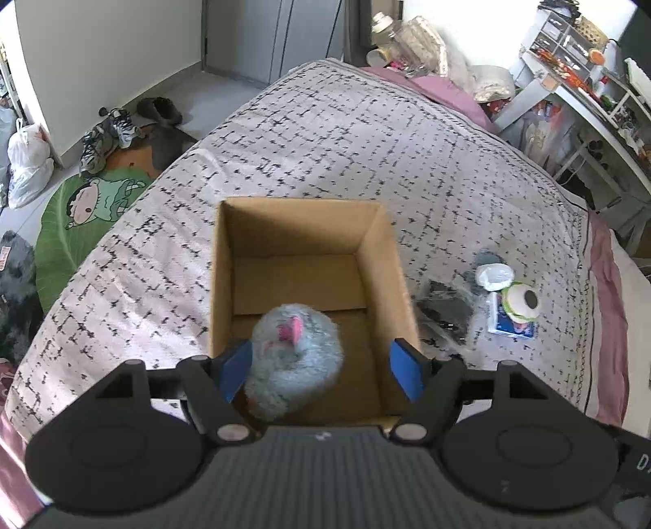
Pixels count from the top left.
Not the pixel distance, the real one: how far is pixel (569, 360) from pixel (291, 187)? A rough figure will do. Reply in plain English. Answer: A straight line from pixel (569, 360) to pixel (291, 187) would be 20 in long.
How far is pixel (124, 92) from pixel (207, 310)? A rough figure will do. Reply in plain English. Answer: Measured point to point, pixel (124, 92) and pixel (207, 310) are 52 in apart.
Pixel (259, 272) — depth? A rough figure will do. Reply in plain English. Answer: The estimated depth of pixel (259, 272) from the camera is 13 in.
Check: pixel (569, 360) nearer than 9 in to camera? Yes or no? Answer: no
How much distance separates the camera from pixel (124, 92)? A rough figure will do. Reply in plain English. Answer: Pixel (124, 92) has a depth from the camera of 38 in.
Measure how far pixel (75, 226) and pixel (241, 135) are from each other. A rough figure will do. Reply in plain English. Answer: Going straight from pixel (75, 226) to pixel (241, 135) covers 32 in.
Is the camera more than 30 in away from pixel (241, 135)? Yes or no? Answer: no
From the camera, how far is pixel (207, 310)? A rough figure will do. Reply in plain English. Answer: From the look of it, pixel (207, 310) is 12 in from the camera.
